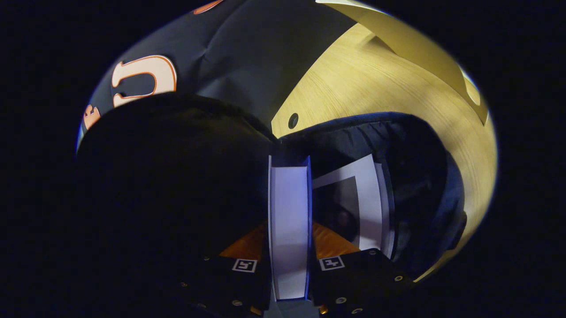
Query: From the viewpoint of this shot, is the spot at <198, 90> under 78 cm away? (Y/N)
Result: Y
Query: Distance of the spot at <357, 90> from camera < 50 cm? (Y/N)
Result: Y
Query: the depth at the spot at <351, 81>? A rough figure will do.
Result: 23 cm
Query: How far off is the spot at <354, 64> from whoever took this picture? A rough figure will do.
Result: 22 cm
Query: The spot at <367, 82> is how far from the camera? A rough figure will do.
Result: 20 cm
Query: depth of the spot at <298, 115>
A rough figure will do.
Result: 41 cm
Query: Distance from camera to the spot at <277, 96>: does it exceed 24 cm? (Y/N)
Result: Y
